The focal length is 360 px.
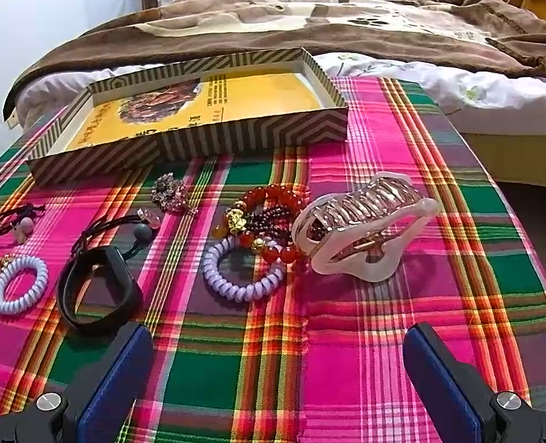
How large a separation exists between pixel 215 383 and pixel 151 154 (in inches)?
8.78

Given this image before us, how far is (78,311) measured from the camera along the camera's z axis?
20.2cm

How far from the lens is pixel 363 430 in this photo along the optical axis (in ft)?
0.46

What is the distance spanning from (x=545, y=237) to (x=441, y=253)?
97.5 centimetres

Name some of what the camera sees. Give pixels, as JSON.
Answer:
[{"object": "lilac coil band", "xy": [242, 276]}]

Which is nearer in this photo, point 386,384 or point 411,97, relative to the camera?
point 386,384

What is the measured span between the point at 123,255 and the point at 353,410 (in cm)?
18.0

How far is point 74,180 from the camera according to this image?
0.32m

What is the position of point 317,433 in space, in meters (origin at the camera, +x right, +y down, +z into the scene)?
(0.020, 0.097, 0.142)

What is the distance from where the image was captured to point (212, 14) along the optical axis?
39.68 inches

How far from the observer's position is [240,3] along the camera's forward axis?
1.26 m

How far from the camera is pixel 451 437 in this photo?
0.07 m

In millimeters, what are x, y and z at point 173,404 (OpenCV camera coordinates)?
(-50, 91, 156)

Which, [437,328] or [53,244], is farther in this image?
[53,244]

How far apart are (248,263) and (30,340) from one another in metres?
0.16

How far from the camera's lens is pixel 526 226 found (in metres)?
0.90

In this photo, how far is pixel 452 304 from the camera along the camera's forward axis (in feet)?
0.62

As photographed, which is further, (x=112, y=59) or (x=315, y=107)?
(x=112, y=59)
